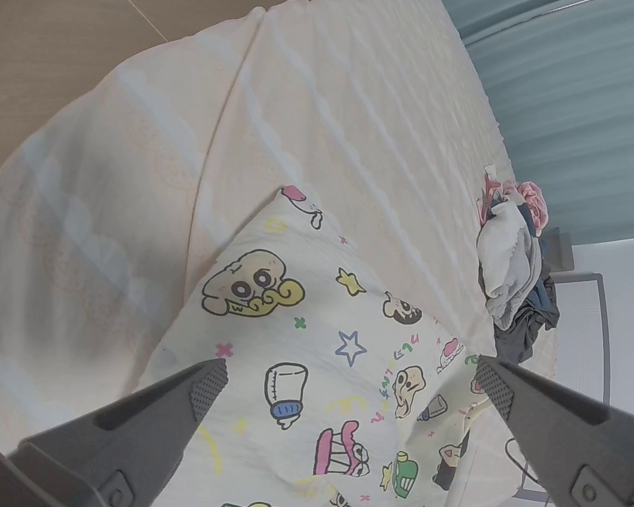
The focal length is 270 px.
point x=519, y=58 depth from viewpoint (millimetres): 839
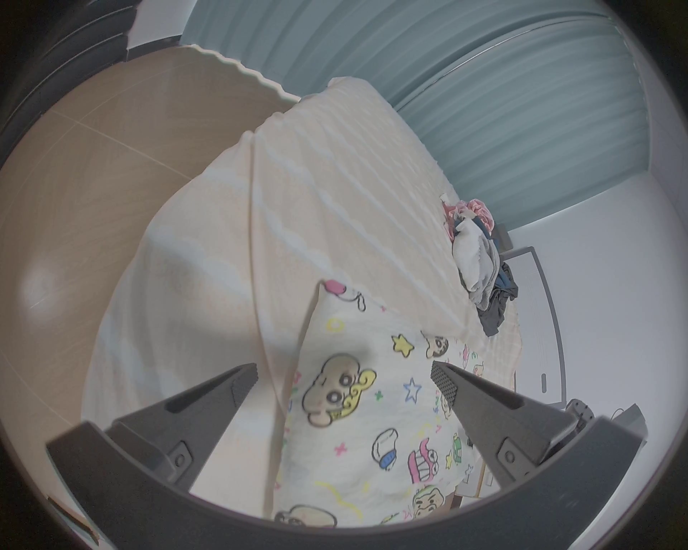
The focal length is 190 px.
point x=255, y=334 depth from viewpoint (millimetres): 110
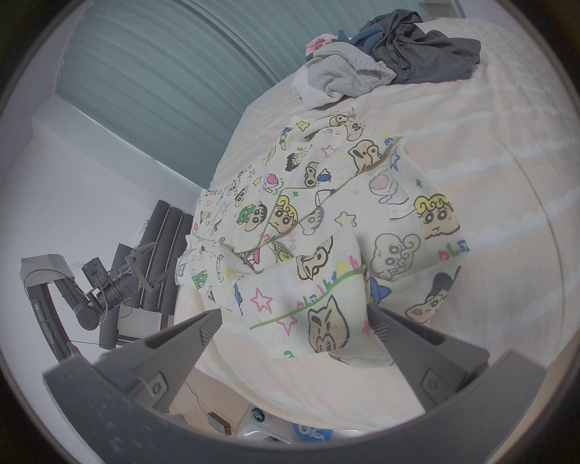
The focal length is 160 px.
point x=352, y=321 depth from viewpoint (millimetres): 94
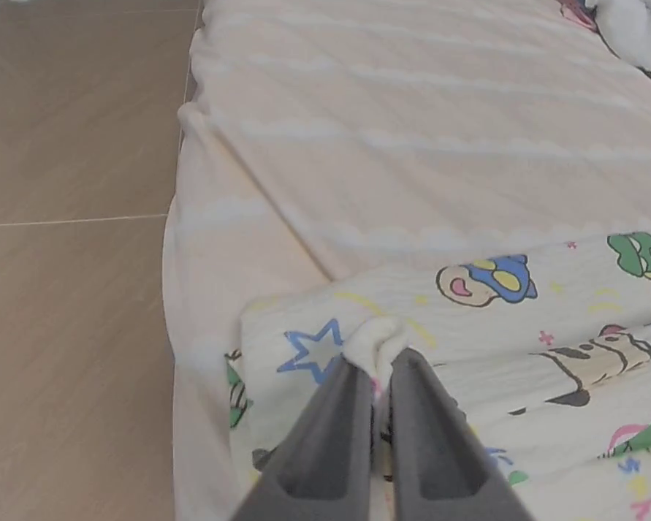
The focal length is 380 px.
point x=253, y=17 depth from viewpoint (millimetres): 302
